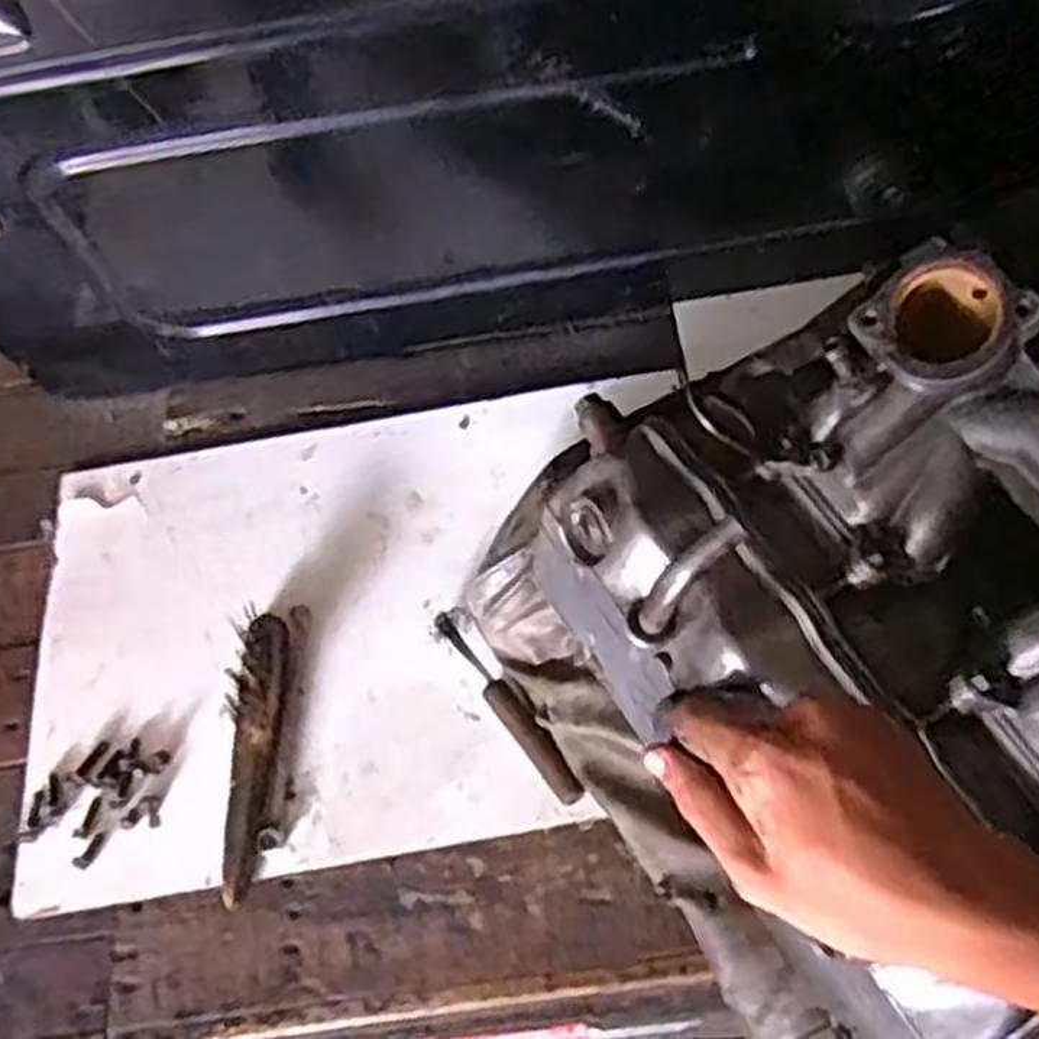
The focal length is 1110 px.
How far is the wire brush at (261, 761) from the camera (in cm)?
78.9
